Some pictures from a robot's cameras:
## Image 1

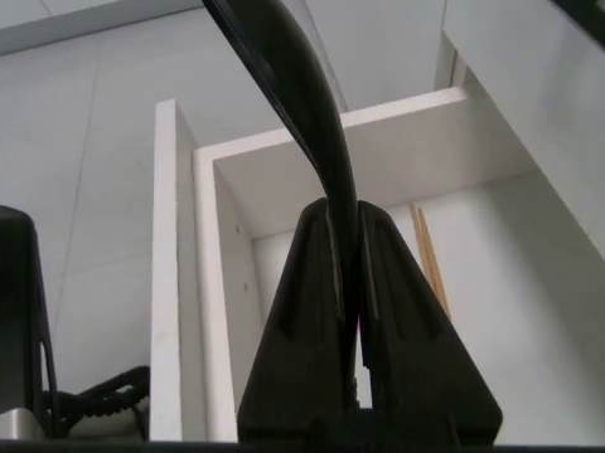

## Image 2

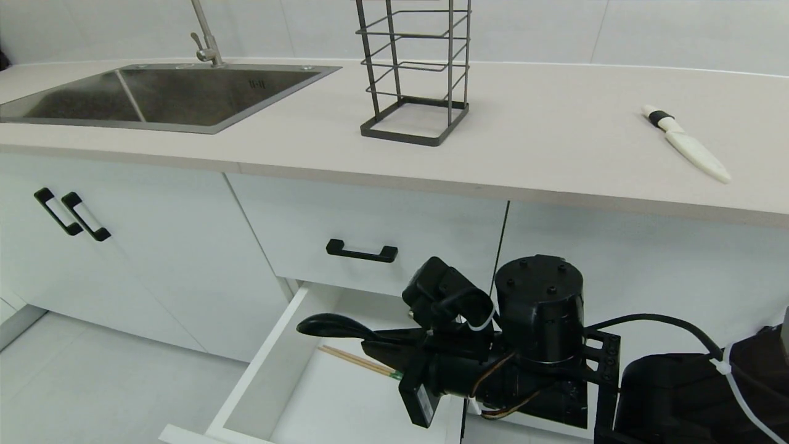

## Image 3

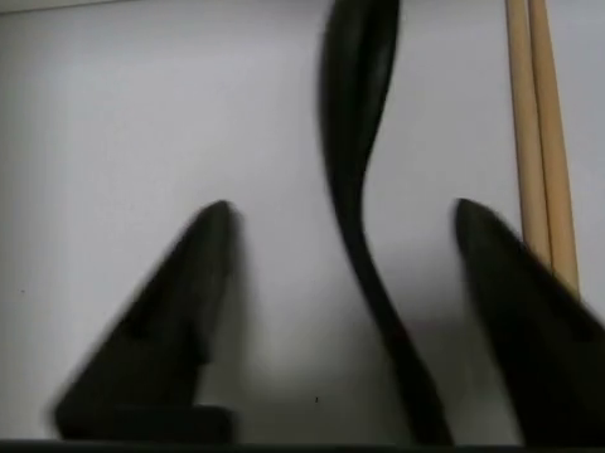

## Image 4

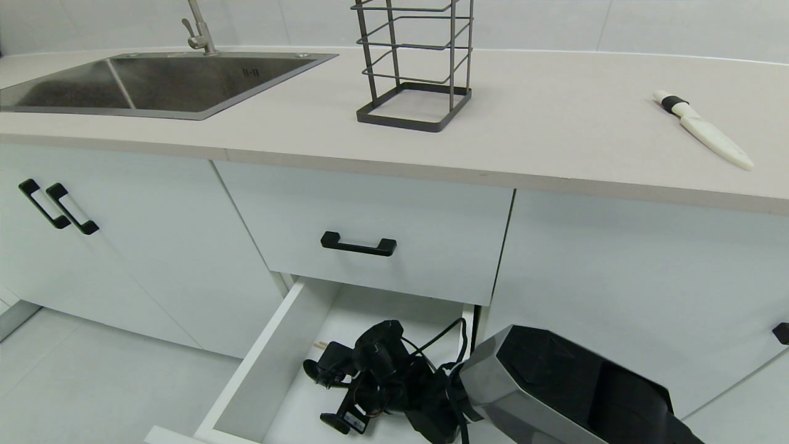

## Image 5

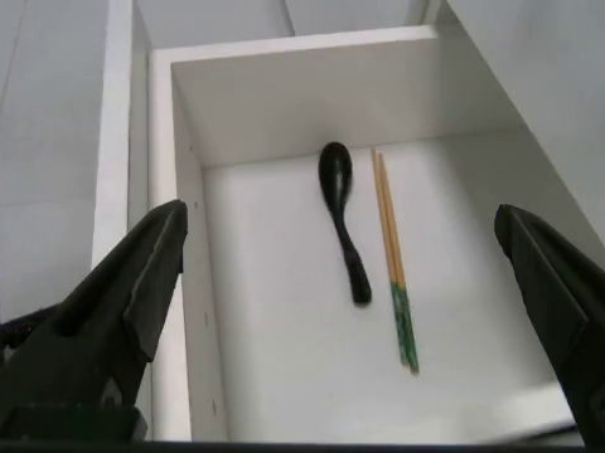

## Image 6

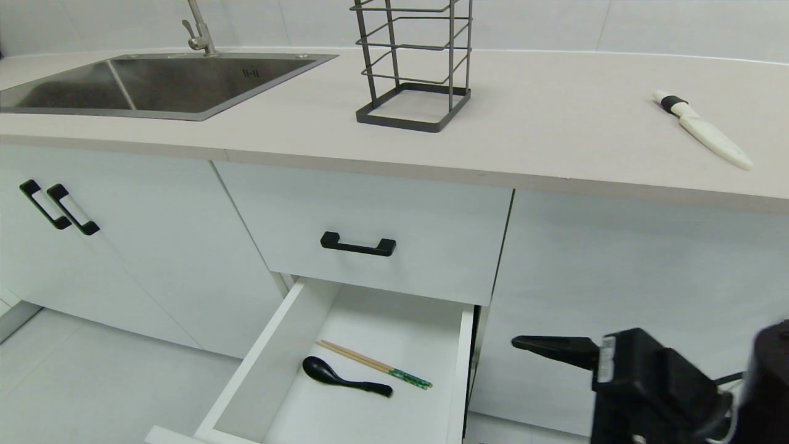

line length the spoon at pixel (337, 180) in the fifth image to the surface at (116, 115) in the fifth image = 21.7 cm
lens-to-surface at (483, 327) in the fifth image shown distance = 35.0 cm
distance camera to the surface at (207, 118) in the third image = 13.1 cm
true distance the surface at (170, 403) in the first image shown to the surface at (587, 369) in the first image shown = 32.5 cm
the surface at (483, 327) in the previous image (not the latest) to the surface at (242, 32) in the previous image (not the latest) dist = 100.0 cm
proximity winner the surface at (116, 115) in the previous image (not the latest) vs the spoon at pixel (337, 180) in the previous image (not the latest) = the surface at (116, 115) in the previous image (not the latest)
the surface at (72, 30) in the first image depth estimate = 141.4 cm
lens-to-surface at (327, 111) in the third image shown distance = 12.1 cm
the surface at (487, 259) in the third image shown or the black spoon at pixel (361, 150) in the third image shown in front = the surface at (487, 259) in the third image shown
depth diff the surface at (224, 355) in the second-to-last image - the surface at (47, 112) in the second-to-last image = -62.6 cm
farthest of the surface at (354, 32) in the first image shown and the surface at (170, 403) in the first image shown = the surface at (354, 32) in the first image shown
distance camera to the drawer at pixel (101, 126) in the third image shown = 13.3 cm
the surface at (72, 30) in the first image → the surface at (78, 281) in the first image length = 97.3 cm
